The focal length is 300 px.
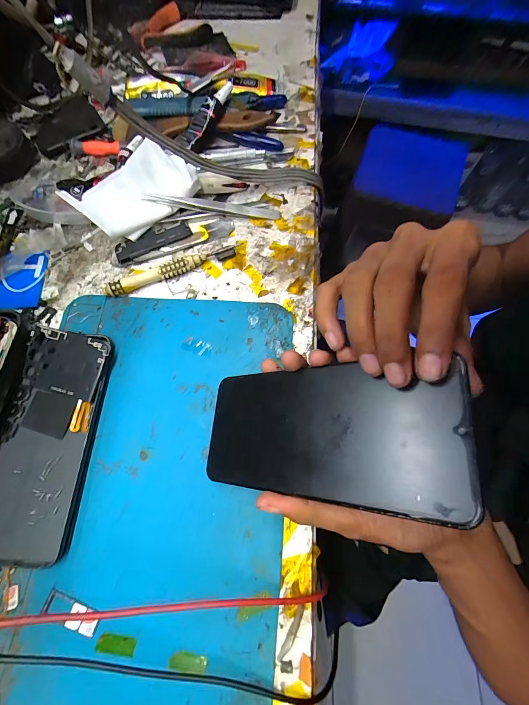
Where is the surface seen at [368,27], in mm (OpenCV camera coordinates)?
(259, -807, 753)

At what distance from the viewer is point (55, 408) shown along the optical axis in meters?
0.233

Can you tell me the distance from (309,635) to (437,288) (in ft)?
0.713

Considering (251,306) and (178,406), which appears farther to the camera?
(251,306)

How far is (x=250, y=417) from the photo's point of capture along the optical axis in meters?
0.203

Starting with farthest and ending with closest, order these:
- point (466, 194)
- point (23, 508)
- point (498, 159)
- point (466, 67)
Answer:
point (466, 194), point (498, 159), point (466, 67), point (23, 508)

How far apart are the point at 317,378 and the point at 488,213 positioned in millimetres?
1575

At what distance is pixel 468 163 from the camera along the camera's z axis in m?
1.086

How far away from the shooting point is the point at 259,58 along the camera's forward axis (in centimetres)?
37.6

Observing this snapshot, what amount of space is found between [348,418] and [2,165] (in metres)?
0.405

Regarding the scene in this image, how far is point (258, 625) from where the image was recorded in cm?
19.1

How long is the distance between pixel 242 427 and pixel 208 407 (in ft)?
0.141

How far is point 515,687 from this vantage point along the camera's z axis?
0.248 m

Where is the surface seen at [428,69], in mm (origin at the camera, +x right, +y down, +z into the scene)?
(460, -796, 852)

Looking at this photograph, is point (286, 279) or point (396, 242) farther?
point (286, 279)

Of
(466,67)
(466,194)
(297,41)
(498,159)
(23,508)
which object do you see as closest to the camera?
(23,508)

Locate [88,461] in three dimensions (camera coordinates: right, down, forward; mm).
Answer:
(-131, 81, 226)

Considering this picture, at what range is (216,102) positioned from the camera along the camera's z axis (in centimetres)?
30.2

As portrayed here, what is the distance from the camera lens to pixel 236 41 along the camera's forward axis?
0.391 metres

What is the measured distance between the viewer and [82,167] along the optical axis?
323mm

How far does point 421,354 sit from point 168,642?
22.9 centimetres

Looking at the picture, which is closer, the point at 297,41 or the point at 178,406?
the point at 178,406

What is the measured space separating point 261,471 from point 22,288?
0.269m
